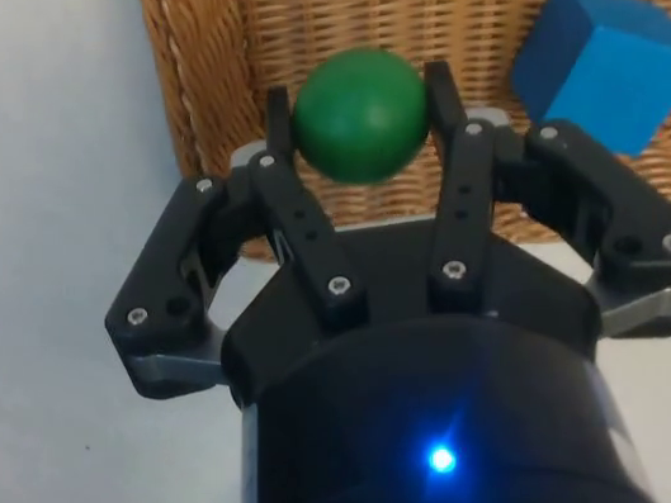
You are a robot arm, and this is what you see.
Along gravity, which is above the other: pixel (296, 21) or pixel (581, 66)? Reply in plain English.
Pixel (581, 66) is higher.
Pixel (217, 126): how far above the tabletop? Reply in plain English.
Its height is 4.9 centimetres.
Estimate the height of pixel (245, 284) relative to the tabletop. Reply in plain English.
It's 0.0 centimetres up.
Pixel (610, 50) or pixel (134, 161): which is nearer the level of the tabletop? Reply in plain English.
Pixel (134, 161) is lower.
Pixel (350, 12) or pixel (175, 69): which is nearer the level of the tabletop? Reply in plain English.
It's pixel (350, 12).
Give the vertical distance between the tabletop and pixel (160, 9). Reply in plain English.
It's 6.5 centimetres up.
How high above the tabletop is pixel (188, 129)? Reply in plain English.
Its height is 6.2 centimetres.
